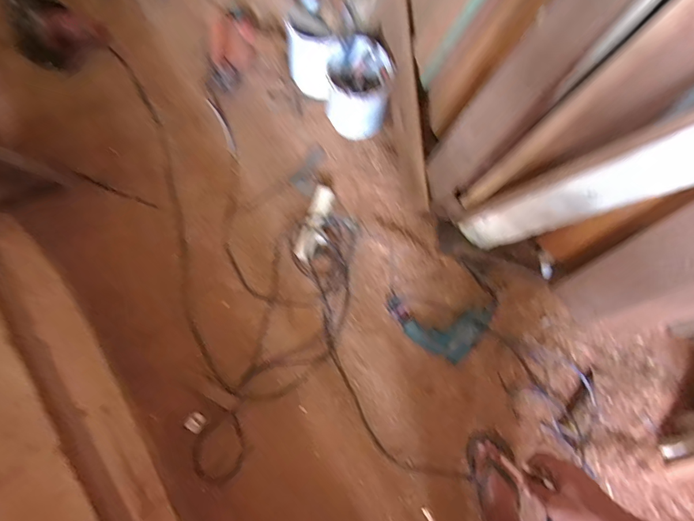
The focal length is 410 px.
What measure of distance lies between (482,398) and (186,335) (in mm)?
823

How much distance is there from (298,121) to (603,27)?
80.2 cm

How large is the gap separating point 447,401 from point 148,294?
86.5 cm

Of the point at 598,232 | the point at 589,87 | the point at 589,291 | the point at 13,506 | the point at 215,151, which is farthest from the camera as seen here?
the point at 215,151

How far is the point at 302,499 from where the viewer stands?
1054 mm

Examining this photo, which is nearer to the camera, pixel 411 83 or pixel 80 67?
pixel 411 83

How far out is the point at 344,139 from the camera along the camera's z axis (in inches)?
48.27

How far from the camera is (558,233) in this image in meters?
1.091

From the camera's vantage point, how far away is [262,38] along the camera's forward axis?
1.243m

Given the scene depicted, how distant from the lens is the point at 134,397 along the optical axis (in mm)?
1058

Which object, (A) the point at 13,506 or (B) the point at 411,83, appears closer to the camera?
(A) the point at 13,506

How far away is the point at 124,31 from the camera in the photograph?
1.308 metres

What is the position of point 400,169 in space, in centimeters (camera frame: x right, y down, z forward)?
(15.9, -26.7, 119.5)

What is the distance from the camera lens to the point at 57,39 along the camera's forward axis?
123.3cm

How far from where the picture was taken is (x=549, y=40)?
0.721 m

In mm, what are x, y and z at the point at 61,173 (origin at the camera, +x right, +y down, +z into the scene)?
(-827, -252, 1178)

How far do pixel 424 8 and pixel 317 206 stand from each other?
22.45 inches

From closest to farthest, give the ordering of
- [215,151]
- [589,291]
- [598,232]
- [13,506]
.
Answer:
[13,506] < [598,232] < [589,291] < [215,151]

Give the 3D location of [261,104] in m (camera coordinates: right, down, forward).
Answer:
(-0.264, -0.485, 1.263)

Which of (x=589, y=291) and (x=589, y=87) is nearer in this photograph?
(x=589, y=87)

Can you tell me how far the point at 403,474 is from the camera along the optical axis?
1057 millimetres

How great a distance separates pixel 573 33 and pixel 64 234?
129.5 centimetres

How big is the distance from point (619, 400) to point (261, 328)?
1.007 metres
